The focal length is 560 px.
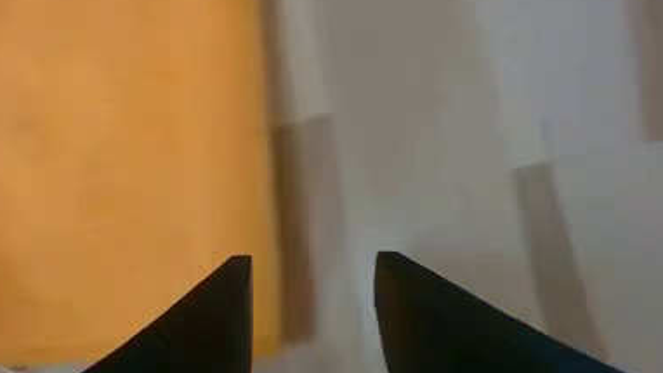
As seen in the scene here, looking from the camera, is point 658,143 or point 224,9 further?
point 224,9

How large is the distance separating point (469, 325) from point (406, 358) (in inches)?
0.70

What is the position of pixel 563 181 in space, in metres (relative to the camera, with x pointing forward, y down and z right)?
(0.140, -0.001, 0.054)

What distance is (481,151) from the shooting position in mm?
147

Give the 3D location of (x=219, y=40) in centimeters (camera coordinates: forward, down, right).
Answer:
(16.7, -4.4, -3.4)

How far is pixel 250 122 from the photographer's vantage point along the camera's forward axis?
0.165 m

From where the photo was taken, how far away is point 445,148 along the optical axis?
151 mm

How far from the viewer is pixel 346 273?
15.8 centimetres

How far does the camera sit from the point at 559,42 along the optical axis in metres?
0.143

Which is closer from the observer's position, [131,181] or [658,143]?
[658,143]

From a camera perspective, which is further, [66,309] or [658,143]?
[66,309]

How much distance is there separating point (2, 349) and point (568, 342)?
16.8 centimetres

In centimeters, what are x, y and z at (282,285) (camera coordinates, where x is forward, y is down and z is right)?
(16.4, 2.9, -1.5)

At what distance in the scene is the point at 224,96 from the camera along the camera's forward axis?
16.5 cm

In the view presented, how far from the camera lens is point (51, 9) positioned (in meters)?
0.188

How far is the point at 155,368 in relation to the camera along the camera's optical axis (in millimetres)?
61

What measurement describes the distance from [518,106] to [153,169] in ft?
0.339

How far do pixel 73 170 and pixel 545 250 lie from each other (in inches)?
5.55

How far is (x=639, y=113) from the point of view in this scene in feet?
0.444

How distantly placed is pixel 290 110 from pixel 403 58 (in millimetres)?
36

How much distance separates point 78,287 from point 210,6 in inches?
3.83
